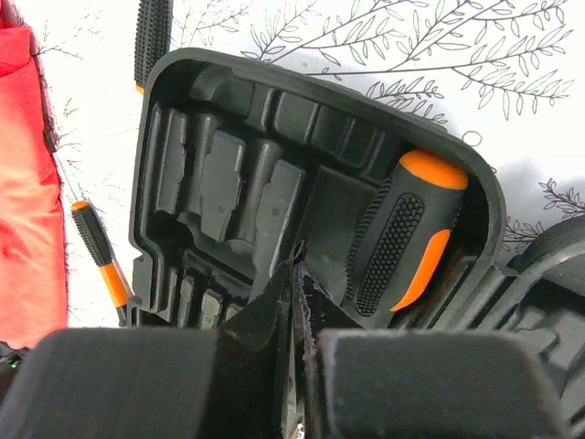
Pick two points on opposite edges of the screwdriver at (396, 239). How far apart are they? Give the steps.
Physical size ~ 2.9 cm
Edges: (360, 221), (438, 260)
Size in the image = sqrt((438 - 360)**2 + (260 - 221)**2) = 87 px
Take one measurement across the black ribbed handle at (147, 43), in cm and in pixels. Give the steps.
Physical size ~ 1.5 cm
Edges: (135, 42), (170, 45)
Size in the image = sqrt((170 - 135)**2 + (45 - 42)**2) = 35 px
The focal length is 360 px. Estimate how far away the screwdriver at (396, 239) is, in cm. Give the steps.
Distance from the camera = focal length * physical size / size in the image = 360 * 2.9 / 87 = 12.0 cm
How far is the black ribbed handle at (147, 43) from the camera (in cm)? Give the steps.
Distance from the camera = focal length * physical size / size in the image = 360 * 1.5 / 35 = 15.4 cm
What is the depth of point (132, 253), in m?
0.24
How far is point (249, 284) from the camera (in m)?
0.18
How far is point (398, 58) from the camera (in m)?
0.13
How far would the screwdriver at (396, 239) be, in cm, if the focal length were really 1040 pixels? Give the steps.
Distance from the camera = focal length * physical size / size in the image = 1040 * 2.9 / 87 = 34.7 cm
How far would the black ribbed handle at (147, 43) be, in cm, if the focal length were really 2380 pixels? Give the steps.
Distance from the camera = focal length * physical size / size in the image = 2380 * 1.5 / 35 = 102.0 cm
